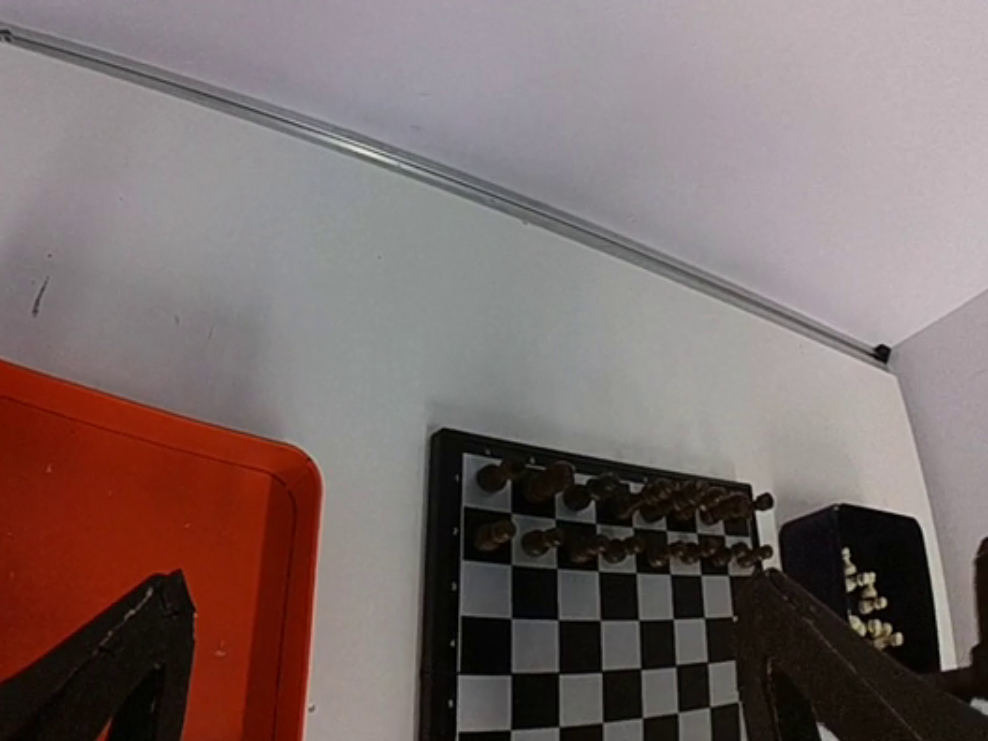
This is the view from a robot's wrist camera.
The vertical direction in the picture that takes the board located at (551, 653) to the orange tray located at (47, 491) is up.
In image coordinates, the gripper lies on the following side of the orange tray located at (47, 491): right.
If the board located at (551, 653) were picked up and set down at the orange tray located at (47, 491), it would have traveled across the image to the left.
